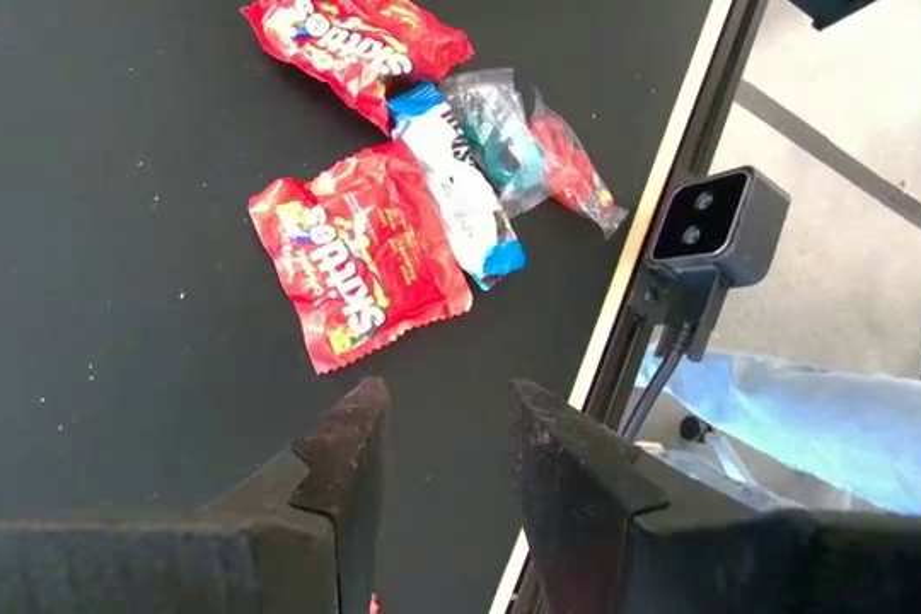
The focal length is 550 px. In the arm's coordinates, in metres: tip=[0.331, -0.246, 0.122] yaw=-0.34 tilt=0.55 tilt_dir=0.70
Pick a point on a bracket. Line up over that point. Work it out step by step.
Bracket: at (715, 224)
Going straight down, the gripper lands at: (337, 391)
Gap right in the picture ≈ 0.157 m
Gap up in the picture ≈ 0.072 m
Picture right, in the arm's axes = (cos(yaw), sin(yaw)) = (cos(-0.34), sin(-0.34)) = (0.943, -0.333)
Picture up, in the arm's axes = (-sin(yaw), cos(yaw)) = (0.333, 0.943)
Move = gap right × picture right + gap up × picture up = 0.157 × (0.943, -0.333) + 0.072 × (0.333, 0.943) = (0.172, 0.016) m
Target = tip + move = (0.331, -0.246) + (0.172, 0.016) = (0.503, -0.230) m
Distance to move = √(0.172² + 0.016²) = 0.173 m
Lined up already (within 0.02 m)? 0.173 ≥ 0.02, so no
